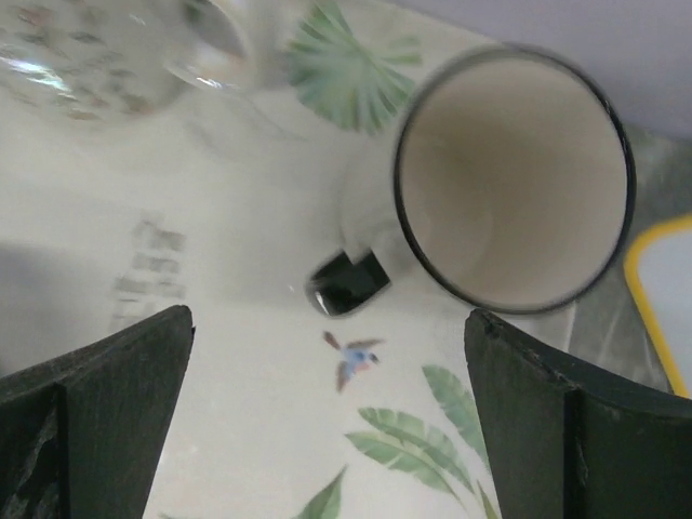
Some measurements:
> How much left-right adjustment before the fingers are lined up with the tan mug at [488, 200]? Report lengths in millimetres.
Right 80 mm
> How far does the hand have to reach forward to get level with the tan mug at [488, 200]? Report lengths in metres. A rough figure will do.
0.10 m
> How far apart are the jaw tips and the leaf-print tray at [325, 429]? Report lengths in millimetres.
111 mm
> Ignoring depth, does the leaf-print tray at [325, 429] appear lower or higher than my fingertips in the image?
Lower
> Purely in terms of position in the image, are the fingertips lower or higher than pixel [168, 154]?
Lower
